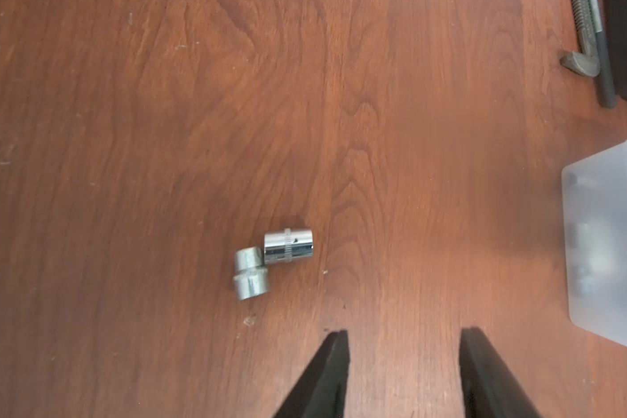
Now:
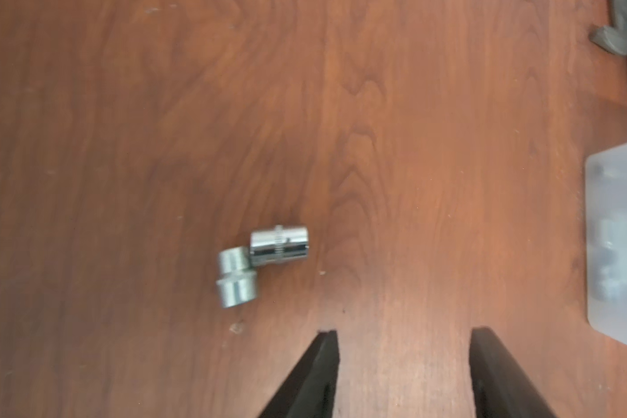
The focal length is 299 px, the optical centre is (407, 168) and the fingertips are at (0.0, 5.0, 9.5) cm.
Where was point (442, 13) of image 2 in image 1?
[428, 44]
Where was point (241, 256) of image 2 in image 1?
[255, 255]
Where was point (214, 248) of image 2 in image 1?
[230, 249]
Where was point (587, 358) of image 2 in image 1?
[570, 353]
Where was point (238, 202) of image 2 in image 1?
[251, 208]
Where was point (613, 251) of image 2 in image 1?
[588, 252]
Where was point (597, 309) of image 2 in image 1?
[576, 306]
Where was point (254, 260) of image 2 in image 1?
[266, 258]
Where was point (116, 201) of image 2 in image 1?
[147, 208]
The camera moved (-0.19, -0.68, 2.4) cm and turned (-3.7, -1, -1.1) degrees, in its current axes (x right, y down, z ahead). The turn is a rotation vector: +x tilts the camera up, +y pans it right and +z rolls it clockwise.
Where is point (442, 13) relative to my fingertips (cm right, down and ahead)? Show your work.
Same point in image 1: (428, 44)
Lens distortion: small
With the camera's turn undone = (428, 44) rotated by (3.7, 1, 1.1) degrees = (437, 21)
Disparity in y = 21 - 13 = 8 px, too small to triangulate
Depth by eye: about 21.6 cm
Right of the camera: about 2.6 cm
Down from the camera: about -10.5 cm
Offset = (right, down, depth) - fingertips = (2.6, -10.5, 21.6) - (0.0, 5.0, 9.5) = (2.6, -15.5, 12.1) cm
Would the fingertips close on that exact spot? no
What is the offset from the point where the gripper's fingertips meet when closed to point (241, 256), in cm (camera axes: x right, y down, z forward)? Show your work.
Same point in image 1: (255, 255)
Lens distortion: small
With the camera's turn undone = (255, 255) rotated by (3.7, 1, 1.1) degrees = (262, 231)
Disparity in y = 231 - 256 = -25 px
Pixels from centre = 231 - 168 = 63 px
Depth = (focal length * move down - pixels from centre * move ahead) / disparity = (299 * (-0.68) - 63 * 2.4) / (-25) = (-203.32 - 151.2) / (-25) = -354.52 / (-25) = 14.2 cm
Right of the camera: about -7.9 cm
Down from the camera: about 3.9 cm
Offset = (right, down, depth) - fingertips = (-7.9, 3.9, 14.2) - (0.0, 5.0, 9.5) = (-7.9, -1.1, 4.7) cm
Would the fingertips close on that exact spot? no
